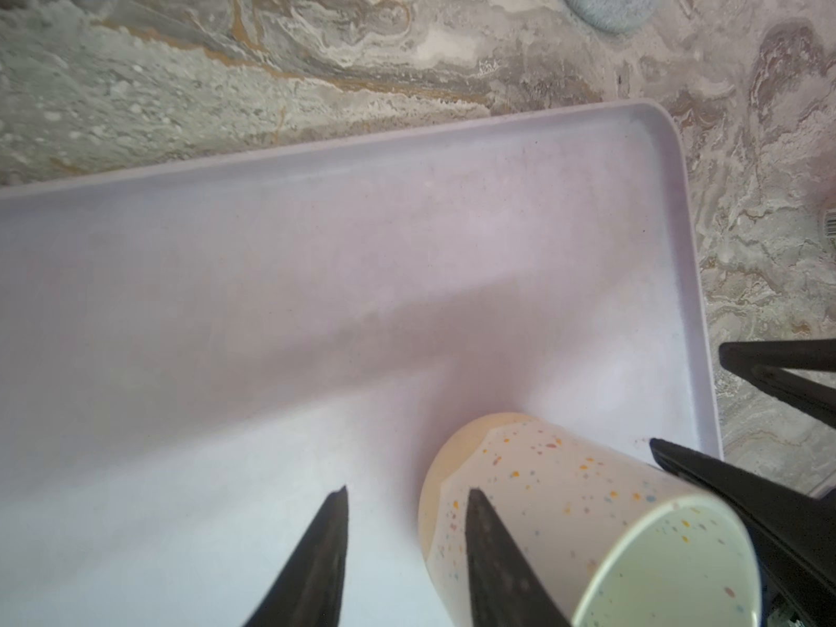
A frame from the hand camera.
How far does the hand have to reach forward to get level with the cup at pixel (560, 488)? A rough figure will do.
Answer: 12 mm.
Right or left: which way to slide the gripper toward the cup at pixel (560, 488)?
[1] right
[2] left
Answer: 1
